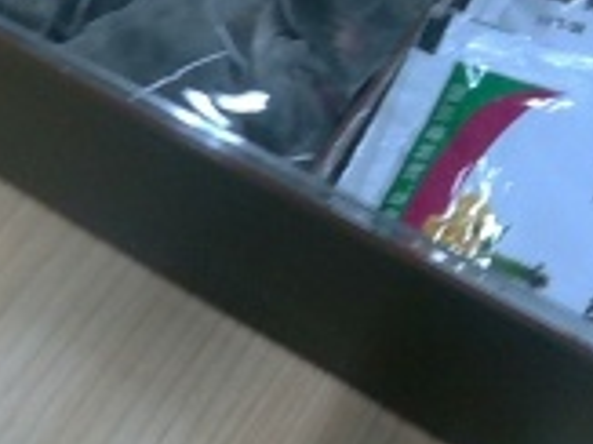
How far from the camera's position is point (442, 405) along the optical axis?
0.554ft

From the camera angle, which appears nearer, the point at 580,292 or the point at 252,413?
the point at 580,292

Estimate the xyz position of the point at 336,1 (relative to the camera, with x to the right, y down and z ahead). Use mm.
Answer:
(9, -52, 189)

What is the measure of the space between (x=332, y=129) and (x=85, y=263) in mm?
74

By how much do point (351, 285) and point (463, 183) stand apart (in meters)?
0.033

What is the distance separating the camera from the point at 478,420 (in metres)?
0.166

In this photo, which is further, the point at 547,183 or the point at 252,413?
the point at 252,413

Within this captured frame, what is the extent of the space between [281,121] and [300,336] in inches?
1.94

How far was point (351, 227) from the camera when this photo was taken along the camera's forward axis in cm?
13.9

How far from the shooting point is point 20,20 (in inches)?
6.97

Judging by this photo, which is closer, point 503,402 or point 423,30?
point 503,402

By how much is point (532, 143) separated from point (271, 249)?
57mm

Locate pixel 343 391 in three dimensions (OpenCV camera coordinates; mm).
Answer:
(11, 40, 188)

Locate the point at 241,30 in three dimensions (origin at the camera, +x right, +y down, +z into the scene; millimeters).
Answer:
(-13, -45, 184)

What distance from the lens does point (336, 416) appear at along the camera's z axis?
18.4 centimetres

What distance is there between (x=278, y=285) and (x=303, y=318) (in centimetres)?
1.0

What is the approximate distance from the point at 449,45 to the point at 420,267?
2.47 inches

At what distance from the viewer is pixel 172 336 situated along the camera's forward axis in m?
0.191

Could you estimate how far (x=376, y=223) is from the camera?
13.9 centimetres

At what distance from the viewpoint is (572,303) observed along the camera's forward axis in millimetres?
152

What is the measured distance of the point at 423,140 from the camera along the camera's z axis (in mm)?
170
